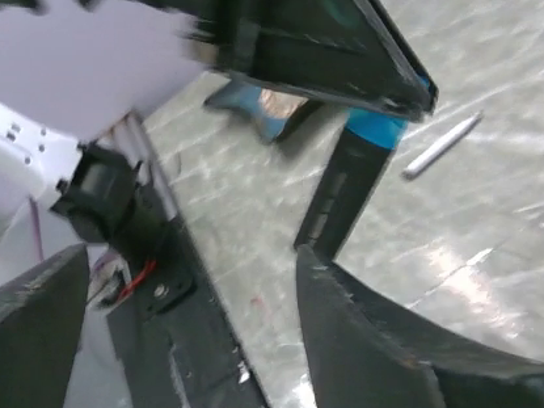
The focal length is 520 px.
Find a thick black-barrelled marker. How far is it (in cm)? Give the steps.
Pixel: (369, 141)
Edges: (324, 173), (370, 194)
Apparent span = √((370 - 324)² + (194 - 173)²) = 51 px
Real span ≈ 2.4 cm
Depth = focal length × real span / apparent span = 520 × 2.4 / 51 = 24.5 cm
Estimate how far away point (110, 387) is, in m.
0.521
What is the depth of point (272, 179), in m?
0.572
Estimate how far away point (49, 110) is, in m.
0.796
